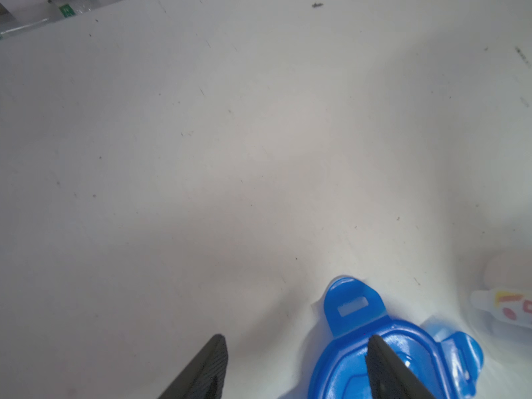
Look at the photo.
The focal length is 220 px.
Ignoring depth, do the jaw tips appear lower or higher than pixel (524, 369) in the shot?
The jaw tips are higher in the shot.

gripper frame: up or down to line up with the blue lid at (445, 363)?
Move the gripper down.

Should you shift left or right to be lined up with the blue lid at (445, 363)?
Right!

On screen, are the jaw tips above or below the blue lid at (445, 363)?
The jaw tips appear above the blue lid at (445, 363) in the 2D image.

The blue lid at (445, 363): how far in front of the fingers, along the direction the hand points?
Around 19mm to go.

